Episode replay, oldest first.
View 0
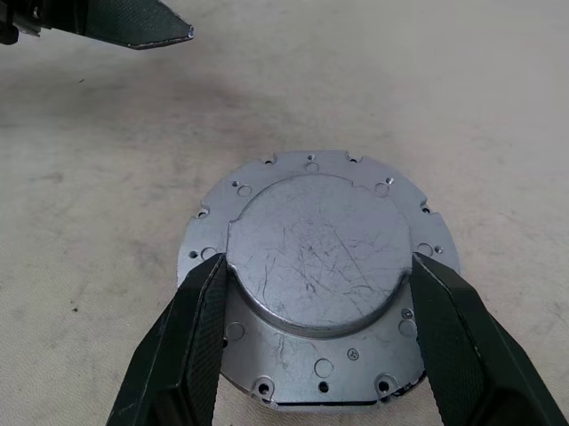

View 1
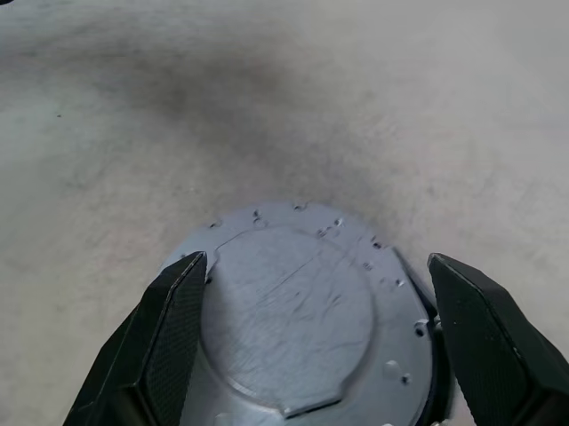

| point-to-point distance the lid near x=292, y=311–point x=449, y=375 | 4 cm |
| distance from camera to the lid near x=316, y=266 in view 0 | 10 cm |
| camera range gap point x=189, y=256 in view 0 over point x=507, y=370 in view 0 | 5 cm |
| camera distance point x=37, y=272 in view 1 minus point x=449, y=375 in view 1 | 4 cm |
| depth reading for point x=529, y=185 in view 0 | 17 cm |
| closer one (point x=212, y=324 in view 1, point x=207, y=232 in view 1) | point x=212, y=324 in view 1 |
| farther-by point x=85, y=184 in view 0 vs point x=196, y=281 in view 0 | 8 cm |
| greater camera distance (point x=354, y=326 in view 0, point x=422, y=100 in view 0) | point x=422, y=100 in view 0 |
